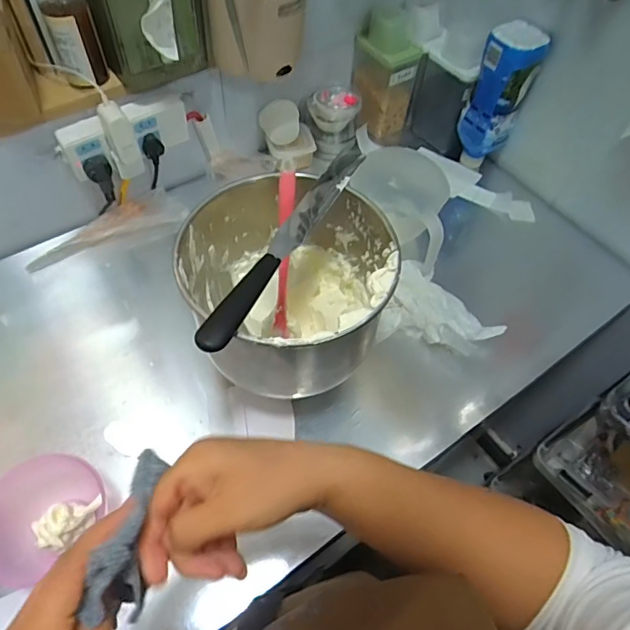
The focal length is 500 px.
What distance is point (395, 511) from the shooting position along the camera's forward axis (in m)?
0.325

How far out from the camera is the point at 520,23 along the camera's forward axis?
80.2 cm

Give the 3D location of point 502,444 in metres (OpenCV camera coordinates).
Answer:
(0.517, 0.358, 1.368)

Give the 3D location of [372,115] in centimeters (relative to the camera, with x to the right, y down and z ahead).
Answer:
(11.1, -38.8, 96.3)

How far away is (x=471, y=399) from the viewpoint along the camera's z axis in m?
1.339

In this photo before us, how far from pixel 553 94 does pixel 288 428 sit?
0.718 m

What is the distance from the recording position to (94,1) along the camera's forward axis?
0.592 metres

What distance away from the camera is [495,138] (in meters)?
0.859

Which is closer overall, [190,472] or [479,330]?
[190,472]

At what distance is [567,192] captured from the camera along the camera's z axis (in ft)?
3.096

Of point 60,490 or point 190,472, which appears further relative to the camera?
point 60,490

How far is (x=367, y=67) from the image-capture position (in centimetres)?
91.8

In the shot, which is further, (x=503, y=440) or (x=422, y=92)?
(x=503, y=440)

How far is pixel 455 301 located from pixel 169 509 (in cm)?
55.3

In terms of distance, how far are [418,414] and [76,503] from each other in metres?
1.099

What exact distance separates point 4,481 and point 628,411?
800mm

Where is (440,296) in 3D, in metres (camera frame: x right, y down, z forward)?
(0.187, -0.028, 0.737)

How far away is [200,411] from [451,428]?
3.257 ft

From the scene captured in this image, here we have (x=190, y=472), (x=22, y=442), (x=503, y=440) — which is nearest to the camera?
(x=190, y=472)

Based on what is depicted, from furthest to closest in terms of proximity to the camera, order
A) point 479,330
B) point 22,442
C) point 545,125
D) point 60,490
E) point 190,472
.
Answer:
1. point 545,125
2. point 479,330
3. point 22,442
4. point 60,490
5. point 190,472

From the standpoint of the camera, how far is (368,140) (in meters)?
0.952

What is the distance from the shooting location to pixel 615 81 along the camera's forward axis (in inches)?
29.00

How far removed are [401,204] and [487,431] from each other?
2.651 feet
